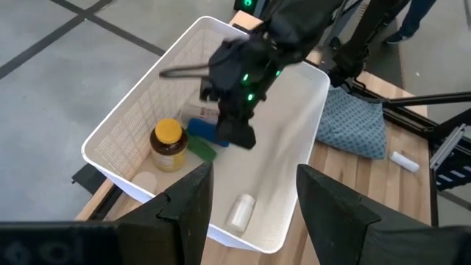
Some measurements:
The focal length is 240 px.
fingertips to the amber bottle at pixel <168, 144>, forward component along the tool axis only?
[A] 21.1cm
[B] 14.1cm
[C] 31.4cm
C
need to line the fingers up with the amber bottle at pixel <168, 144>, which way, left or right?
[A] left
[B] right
A
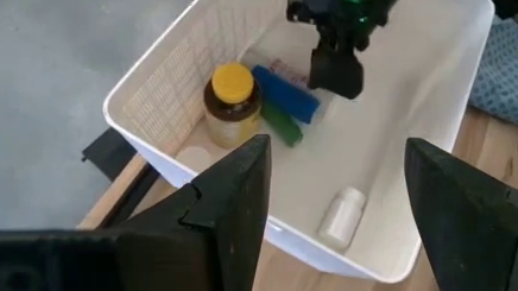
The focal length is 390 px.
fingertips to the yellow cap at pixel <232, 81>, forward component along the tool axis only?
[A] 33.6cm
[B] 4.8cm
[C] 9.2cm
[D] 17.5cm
A
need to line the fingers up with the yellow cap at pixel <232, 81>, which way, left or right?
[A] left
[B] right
A
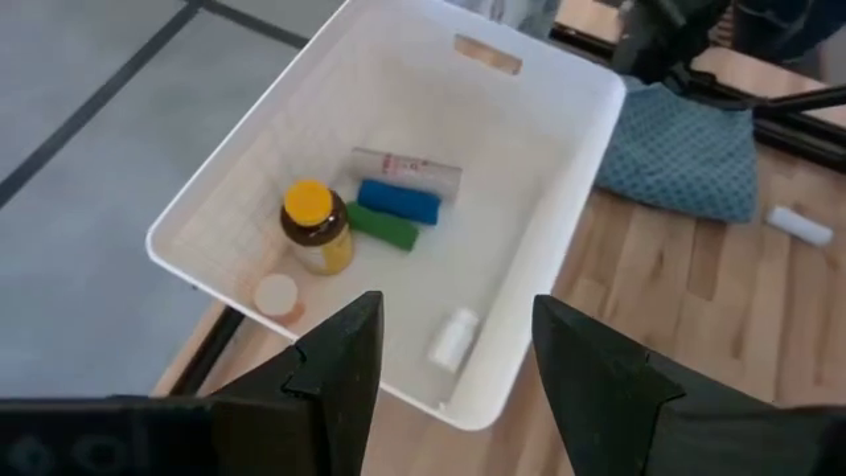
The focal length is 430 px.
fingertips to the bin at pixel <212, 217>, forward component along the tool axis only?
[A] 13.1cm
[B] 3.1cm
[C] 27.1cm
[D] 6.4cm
C
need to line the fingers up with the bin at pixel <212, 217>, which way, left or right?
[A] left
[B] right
A
